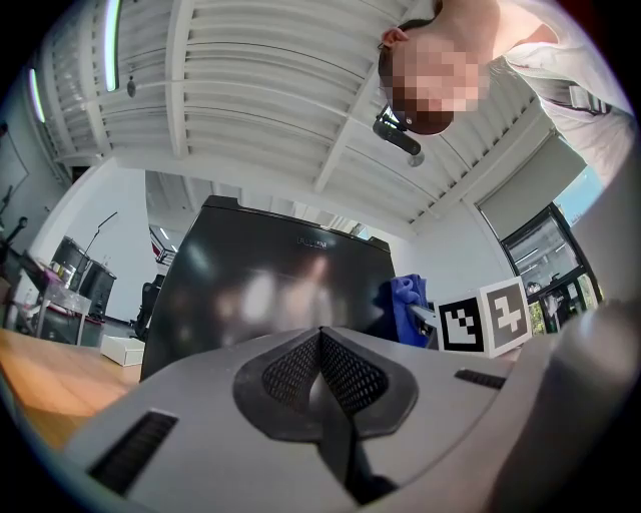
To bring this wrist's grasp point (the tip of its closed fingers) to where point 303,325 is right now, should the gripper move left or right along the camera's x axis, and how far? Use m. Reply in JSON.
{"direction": "left", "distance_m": 0.030}

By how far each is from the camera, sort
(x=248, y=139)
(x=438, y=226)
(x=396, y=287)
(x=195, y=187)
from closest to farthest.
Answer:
(x=396, y=287)
(x=248, y=139)
(x=438, y=226)
(x=195, y=187)

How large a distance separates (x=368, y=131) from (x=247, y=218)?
6.220ft

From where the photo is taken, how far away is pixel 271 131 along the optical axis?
142.7cm

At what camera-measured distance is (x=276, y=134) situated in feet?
4.795

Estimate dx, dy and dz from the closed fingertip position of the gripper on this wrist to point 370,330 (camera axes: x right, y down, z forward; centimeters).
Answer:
(7.7, 7.4, 12.4)

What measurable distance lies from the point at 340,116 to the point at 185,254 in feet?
6.206

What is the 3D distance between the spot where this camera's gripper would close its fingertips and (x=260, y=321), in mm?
116

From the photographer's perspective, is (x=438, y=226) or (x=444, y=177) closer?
(x=444, y=177)

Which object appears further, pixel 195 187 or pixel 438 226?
pixel 195 187

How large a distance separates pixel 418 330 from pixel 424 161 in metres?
2.330

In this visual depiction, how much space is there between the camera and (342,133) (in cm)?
128.7

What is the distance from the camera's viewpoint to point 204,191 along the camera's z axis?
3206 millimetres

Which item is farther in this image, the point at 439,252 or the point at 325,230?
the point at 439,252

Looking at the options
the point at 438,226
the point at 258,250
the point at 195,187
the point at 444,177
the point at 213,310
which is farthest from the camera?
the point at 195,187

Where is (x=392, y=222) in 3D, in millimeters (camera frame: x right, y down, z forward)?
(1254, -559, 2455)

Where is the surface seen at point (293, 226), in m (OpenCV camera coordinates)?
(-0.047, -0.051, 0.269)

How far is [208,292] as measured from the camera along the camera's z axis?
172 millimetres

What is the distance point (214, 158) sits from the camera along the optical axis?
62.42 inches

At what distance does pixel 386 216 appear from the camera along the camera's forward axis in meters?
2.425

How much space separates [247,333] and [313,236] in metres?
0.187

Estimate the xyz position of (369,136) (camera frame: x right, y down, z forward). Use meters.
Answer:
(0.572, -1.376, 1.452)

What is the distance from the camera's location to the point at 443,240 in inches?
79.96

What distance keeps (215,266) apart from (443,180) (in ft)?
9.341

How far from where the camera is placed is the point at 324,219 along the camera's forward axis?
19.241ft

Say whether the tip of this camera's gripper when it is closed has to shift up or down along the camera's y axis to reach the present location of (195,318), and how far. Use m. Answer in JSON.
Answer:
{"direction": "down", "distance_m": 0.026}

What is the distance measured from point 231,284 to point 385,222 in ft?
8.409
